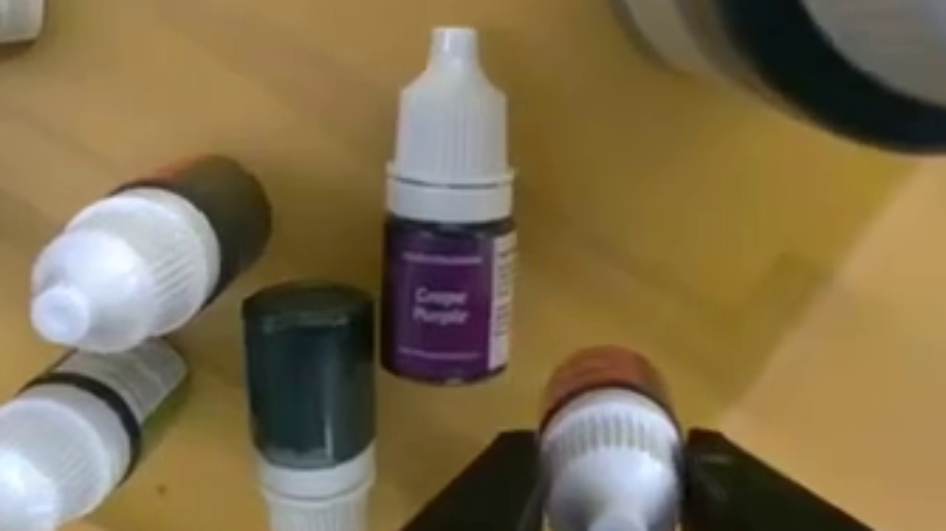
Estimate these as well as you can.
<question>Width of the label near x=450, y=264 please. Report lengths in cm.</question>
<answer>Around 1.8 cm</answer>
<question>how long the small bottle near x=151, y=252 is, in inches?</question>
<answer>Around 1.5 in</answer>
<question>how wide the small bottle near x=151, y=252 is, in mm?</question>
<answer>Around 18 mm</answer>
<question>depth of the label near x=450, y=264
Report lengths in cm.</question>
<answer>Around 12.4 cm</answer>
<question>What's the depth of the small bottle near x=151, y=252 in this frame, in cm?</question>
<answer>Around 11.0 cm</answer>
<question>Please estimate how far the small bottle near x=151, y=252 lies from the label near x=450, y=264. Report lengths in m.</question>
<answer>Around 0.038 m</answer>
